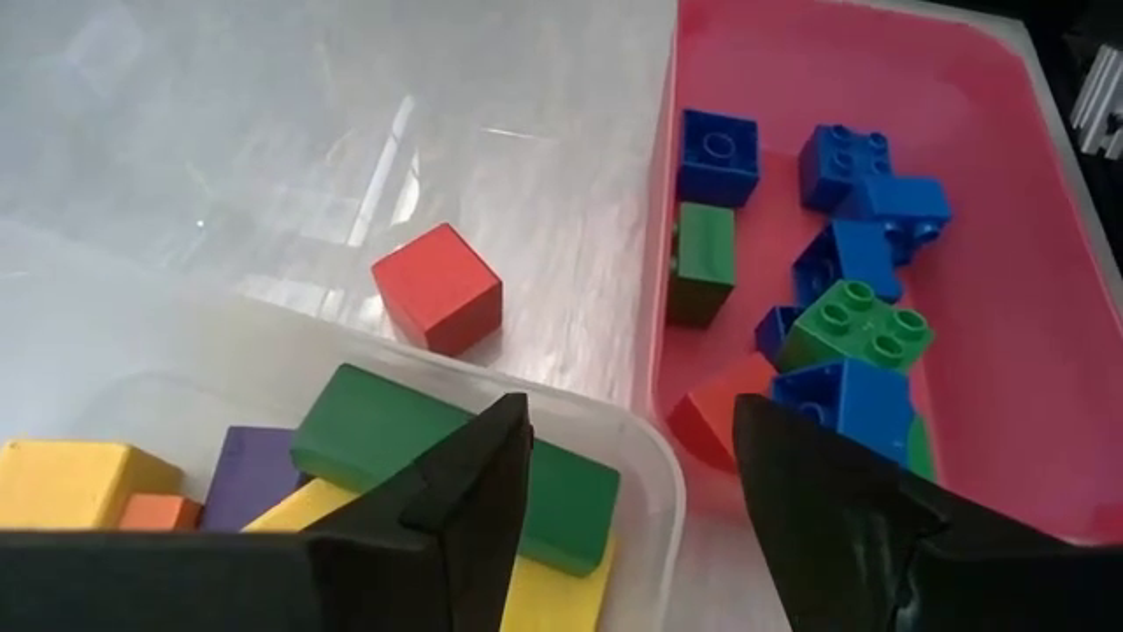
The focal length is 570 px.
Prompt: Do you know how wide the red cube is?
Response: 4 centimeters

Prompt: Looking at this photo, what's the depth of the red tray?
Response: 17 centimeters

